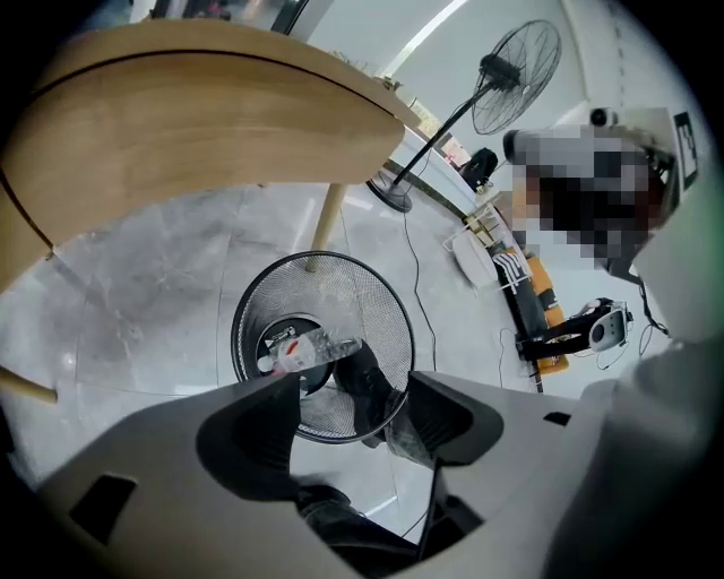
From the lens, point 438,334 is about 72 cm away.
Compared with point 470,374, point 502,312 is farther from the lens by 74 cm.
The distance from the camera to point 281,173 is 15 cm.
Between point 421,368 and point 471,147, the more distant from the lens is point 471,147.
Point 393,201 lies at a distance from point 471,147 of about 143 cm.
Point 393,201 sits 98 cm from the camera.
The straight-line distance between point 438,334 and point 470,374 is 32 cm.
